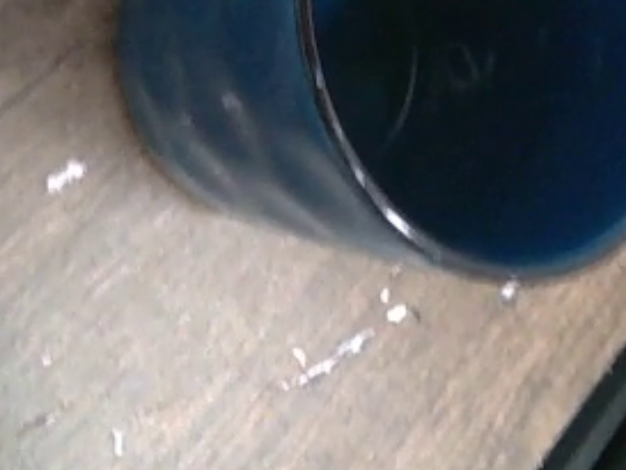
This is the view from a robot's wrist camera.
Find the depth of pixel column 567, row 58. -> Somewhere near 18.4 centimeters.
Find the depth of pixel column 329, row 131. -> Somewhere near 12.4 centimeters.
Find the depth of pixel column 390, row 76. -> Somewhere near 22.3 centimeters.
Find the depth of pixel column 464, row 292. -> Somewhere near 25.3 centimeters.
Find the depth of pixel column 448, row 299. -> Somewhere near 25.0 centimeters.
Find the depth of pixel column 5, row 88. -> Somewhere near 18.2 centimeters.
